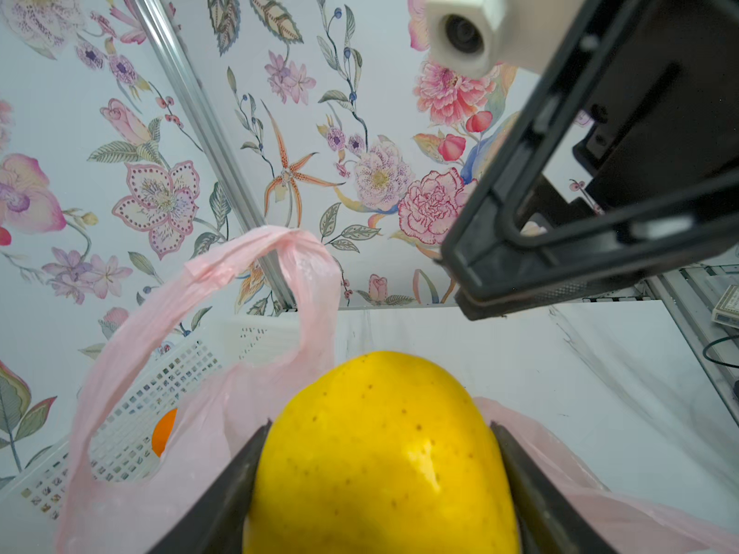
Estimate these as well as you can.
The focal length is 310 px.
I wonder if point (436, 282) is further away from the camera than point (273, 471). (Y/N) Y
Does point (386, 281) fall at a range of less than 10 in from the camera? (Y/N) N
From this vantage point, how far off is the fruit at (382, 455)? 2.3 in
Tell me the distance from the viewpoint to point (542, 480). 2.8 in
